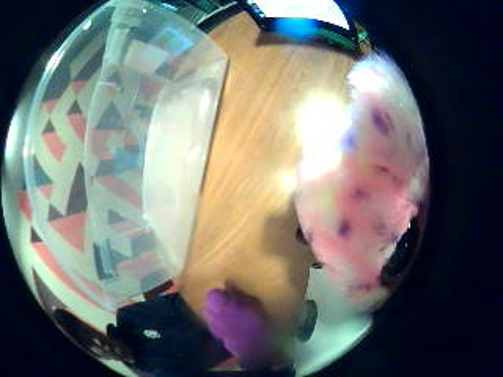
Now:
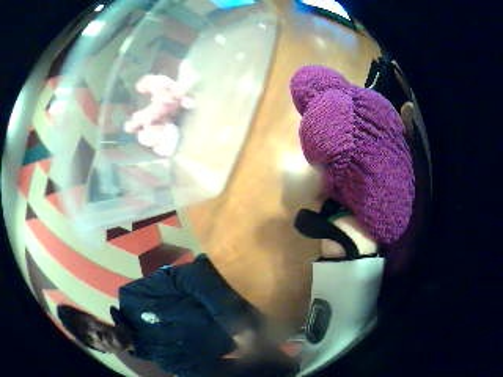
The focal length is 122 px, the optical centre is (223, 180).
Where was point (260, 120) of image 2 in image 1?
[195, 239]
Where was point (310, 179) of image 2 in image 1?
[225, 289]
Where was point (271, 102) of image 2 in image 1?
[201, 230]
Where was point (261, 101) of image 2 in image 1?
[195, 224]
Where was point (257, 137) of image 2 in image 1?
[195, 250]
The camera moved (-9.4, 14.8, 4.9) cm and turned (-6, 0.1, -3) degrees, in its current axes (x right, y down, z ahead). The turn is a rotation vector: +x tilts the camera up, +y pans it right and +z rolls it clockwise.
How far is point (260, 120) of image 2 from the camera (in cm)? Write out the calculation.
Match in image 1: (195, 239)
Lens distortion: too large to triangulate
Depth ≈ 13.9 cm
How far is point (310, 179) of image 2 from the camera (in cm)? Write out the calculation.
Match in image 1: (225, 289)
Lens distortion: too large to triangulate
Depth ≈ 10.9 cm
